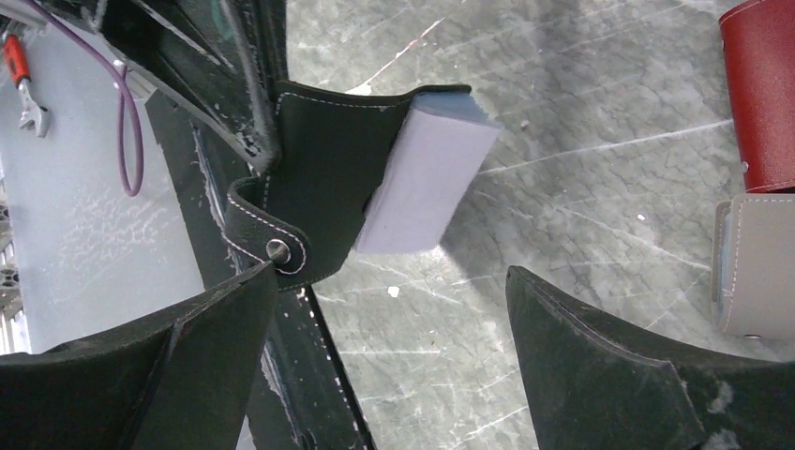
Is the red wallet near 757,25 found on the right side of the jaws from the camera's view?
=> yes
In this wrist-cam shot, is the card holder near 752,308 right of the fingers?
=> yes
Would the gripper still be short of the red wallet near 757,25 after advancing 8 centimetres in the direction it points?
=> yes
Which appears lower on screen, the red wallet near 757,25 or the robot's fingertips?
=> the robot's fingertips
